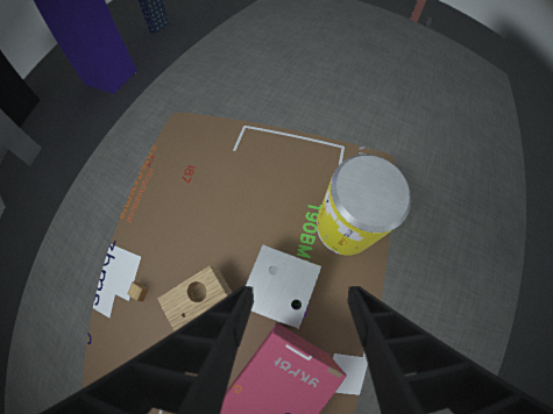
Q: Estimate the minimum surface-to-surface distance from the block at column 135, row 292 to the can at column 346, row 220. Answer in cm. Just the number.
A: 22.3
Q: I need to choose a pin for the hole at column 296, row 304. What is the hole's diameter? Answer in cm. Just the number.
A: 1.0
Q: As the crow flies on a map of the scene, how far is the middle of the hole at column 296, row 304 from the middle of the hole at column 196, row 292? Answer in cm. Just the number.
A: 10.1
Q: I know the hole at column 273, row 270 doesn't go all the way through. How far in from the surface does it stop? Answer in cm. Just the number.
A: 0.4
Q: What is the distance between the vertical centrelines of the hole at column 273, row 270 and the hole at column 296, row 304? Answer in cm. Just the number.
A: 4.0
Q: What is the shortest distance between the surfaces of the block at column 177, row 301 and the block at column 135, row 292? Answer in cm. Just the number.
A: 3.5
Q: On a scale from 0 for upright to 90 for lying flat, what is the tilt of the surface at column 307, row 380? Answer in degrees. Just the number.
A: 90
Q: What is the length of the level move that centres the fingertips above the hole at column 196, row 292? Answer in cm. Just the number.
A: 9.7
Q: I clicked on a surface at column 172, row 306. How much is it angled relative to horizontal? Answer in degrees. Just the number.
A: 0
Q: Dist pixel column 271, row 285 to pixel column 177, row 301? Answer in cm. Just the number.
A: 10.2
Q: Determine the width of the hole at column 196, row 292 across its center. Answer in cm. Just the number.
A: 2.2
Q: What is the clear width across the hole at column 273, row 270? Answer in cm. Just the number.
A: 0.9
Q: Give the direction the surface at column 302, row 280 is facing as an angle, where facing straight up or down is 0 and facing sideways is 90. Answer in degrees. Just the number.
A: 0
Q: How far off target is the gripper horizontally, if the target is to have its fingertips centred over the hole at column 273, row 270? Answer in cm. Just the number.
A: 3.2
